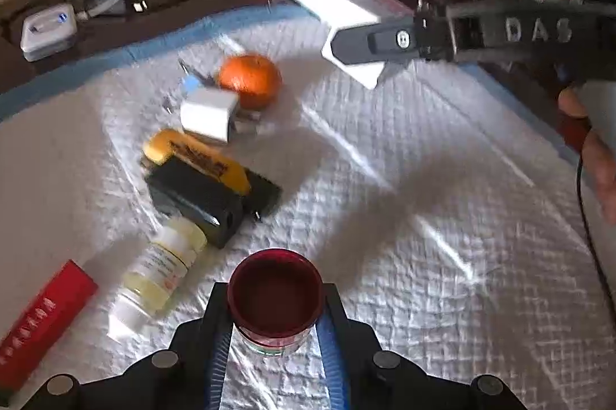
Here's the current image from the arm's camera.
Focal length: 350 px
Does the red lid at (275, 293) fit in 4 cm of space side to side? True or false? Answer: true
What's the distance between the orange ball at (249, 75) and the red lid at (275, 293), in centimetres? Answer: 14.9
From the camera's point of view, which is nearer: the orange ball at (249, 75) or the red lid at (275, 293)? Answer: red lid
